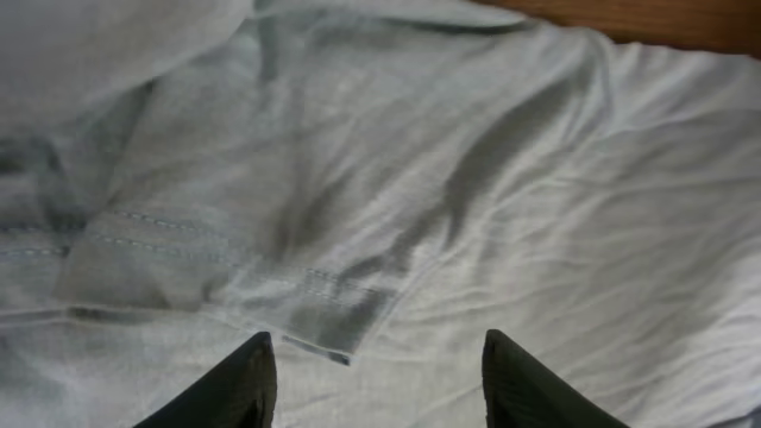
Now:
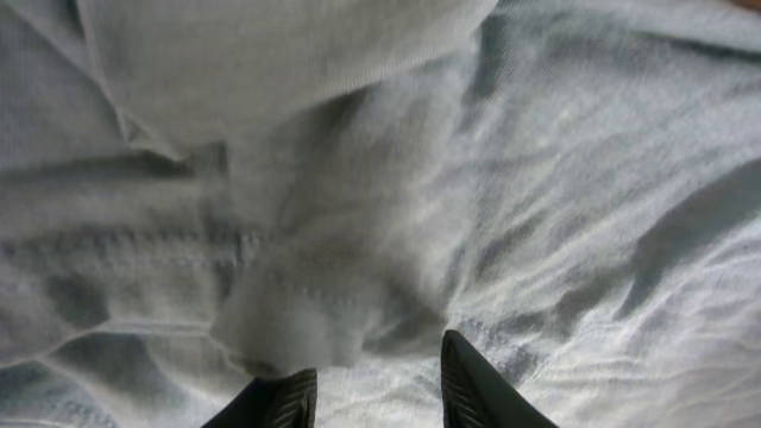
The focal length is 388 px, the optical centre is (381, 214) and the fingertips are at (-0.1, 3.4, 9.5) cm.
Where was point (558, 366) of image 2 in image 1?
[416, 306]
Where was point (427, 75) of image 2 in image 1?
[208, 67]
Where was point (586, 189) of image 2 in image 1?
[386, 145]
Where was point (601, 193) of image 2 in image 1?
[399, 147]
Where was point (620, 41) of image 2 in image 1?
[372, 28]
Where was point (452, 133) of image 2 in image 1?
[252, 113]
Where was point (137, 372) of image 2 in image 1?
[5, 369]
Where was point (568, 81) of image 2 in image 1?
[335, 61]
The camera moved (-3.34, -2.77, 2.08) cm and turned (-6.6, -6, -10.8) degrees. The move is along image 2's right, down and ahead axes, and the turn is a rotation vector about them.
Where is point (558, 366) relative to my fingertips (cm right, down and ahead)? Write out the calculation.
In image 1: (416, 306)
Lens distortion: small
Corrected for the turn = (416, 306) rotated by (6.6, 6, 10.8) degrees = (442, 270)
Parallax in x = 442 − 558 = -116 px
Pixels from centre = 442 − 381 = 61 px
Depth = (focal length × move right − pixels from centre × move ahead) ÷ parallax = (388 × (-3.34) − 61 × 2.08) ÷ (-116) = (-1295.92 − 126.88) ÷ (-116) = -1422.8 ÷ (-116) = 12.3 cm
Right of the camera = (x − centre x) × depth ÷ focal length = (558 − 381) × 12.3 ÷ 388 = 5.6 cm
Down from the camera = (y − centre y) × depth ÷ focal length = (366 − 214) × 12.3 ÷ 388 = 4.8 cm
Offset = (right, down, depth) − fingertips = (5.6, 4.8, 12.3) − (-0.1, 3.4, 9.5) = (5.7, 1.4, 2.8) cm
If I closed now, would that point be between the fingertips? no
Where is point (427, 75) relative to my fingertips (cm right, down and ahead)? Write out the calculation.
In image 1: (208, 67)
Lens distortion: small
Corrected for the turn = (208, 67) rotated by (6.6, 6, 10.8) degrees = (281, -7)
Parallax in x = 281 − 427 = -146 px
Pixels from centre = 281 − 381 = -100 px
Depth = (focal length × move right − pixels from centre × move ahead) ÷ parallax = (388 × (-3.34) − (-100) × 2.08) ÷ (-146) = (-1295.92 − (-208)) ÷ (-146) = -1087.92 ÷ (-146) = 7.5 cm
Right of the camera = (x − centre x) × depth ÷ focal length = (427 − 381) × 7.5 ÷ 388 = 0.9 cm
Down from the camera = (y − centre y) × depth ÷ focal length = (75 − 214) × 7.5 ÷ 388 = -2.7 cm
Offset = (right, down, depth) − fingertips = (0.9, -2.7, 7.5) − (-0.1, 3.4, 9.5) = (1.0, -6.1, -2.0) cm
If I closed now, would that point be between the fingertips? no
